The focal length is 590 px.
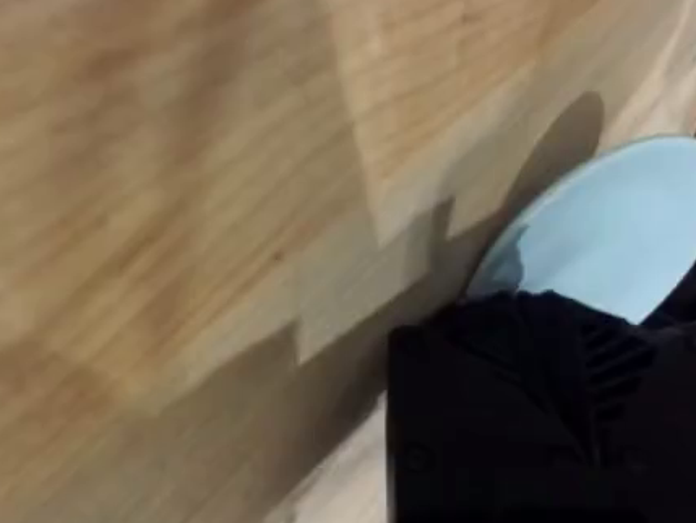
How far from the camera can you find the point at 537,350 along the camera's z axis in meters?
0.157

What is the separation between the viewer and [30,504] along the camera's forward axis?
81 mm

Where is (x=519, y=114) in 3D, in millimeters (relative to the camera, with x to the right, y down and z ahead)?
(46, -39, 155)

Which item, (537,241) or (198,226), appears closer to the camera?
(198,226)

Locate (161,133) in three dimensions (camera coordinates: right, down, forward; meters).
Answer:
(-0.021, -0.015, 0.068)

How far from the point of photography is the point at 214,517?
126 mm

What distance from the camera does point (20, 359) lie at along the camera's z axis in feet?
0.224

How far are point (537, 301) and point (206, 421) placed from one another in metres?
0.107

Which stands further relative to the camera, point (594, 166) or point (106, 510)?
point (594, 166)

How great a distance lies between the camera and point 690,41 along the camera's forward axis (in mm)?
302

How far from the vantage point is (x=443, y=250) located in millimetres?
162

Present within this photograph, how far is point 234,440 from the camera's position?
0.383ft

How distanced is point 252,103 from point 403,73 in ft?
0.114

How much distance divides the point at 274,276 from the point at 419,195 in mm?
44

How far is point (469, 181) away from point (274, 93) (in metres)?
0.081

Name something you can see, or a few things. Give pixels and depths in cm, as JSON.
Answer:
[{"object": "plate", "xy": [622, 228], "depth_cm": 19.6}]

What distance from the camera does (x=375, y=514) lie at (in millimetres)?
243

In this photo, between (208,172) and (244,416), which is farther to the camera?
(244,416)
